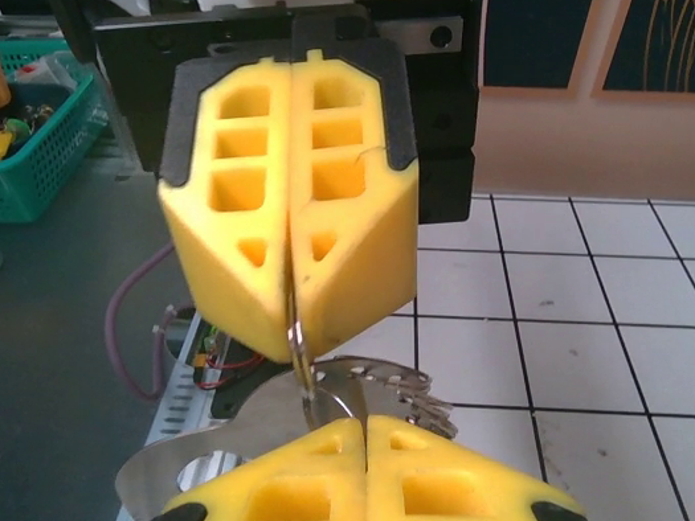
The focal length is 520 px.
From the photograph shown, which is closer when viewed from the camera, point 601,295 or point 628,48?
point 601,295

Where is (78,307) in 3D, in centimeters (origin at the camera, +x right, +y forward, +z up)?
(-28.1, 54.8, -4.9)

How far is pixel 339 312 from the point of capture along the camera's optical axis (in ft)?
0.31

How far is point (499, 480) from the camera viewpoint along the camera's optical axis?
0.223ft

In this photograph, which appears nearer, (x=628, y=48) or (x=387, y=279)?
(x=387, y=279)

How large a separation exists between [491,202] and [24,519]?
571 mm

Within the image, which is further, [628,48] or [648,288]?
[628,48]

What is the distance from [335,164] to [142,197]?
0.64 meters

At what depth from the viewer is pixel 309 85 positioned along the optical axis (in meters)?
0.11

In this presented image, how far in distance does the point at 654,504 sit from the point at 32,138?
0.71 metres

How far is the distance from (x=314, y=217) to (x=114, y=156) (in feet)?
2.45

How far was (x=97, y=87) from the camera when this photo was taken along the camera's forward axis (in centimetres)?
72.0

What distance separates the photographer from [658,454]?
42.2cm

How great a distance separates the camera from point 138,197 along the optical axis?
679 mm

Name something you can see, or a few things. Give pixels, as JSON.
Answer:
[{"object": "thin metal keyring", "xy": [297, 345]}]

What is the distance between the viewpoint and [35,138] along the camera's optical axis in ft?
1.95

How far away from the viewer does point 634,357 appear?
490 mm

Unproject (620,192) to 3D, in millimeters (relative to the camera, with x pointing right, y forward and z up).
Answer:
(362, 684, 90)
